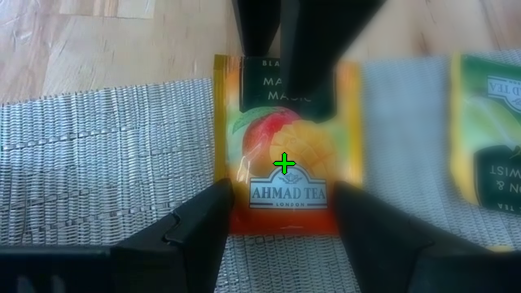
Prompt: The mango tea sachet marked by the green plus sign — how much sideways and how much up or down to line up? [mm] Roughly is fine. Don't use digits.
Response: One millimetre left, fourteen millimetres up.

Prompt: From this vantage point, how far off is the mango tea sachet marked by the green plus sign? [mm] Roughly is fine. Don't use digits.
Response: One hundred four millimetres.

